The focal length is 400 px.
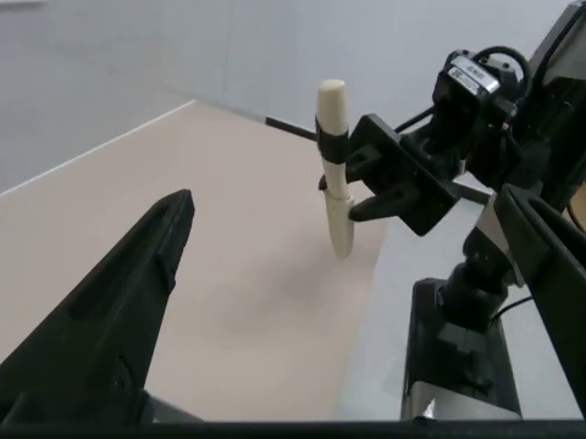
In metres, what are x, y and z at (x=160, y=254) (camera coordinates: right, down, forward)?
(-0.033, 0.009, 0.104)

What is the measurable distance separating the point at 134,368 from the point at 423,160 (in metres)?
0.318

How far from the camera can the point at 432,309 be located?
58.6 centimetres

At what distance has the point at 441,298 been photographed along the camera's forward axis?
587 mm

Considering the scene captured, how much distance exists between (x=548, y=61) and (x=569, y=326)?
1.243 feet

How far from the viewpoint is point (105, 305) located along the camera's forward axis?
0.088 meters

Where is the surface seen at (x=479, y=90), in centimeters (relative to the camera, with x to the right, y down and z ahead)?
(15.6, -10.8, 32.6)

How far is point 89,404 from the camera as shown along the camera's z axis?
2.79 inches

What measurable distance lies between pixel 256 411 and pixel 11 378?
425mm

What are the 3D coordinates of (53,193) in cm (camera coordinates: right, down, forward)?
(-39.6, -4.3, 68.5)

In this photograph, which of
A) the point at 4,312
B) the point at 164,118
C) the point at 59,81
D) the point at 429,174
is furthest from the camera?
the point at 164,118

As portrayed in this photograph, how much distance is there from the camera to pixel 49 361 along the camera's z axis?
0.073 metres

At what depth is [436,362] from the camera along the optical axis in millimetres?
521

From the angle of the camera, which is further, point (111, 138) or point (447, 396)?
point (111, 138)

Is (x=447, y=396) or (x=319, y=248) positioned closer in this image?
(x=447, y=396)

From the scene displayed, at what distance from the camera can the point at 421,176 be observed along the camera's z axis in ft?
1.167

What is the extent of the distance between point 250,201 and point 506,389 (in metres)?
0.537

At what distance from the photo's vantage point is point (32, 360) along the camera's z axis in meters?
0.073

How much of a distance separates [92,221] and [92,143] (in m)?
0.264

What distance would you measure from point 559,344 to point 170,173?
2.611 feet

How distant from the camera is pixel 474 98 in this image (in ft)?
1.075

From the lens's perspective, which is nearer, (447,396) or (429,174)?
(429,174)

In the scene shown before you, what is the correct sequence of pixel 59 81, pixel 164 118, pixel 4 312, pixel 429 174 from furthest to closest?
pixel 164 118 > pixel 59 81 > pixel 4 312 > pixel 429 174
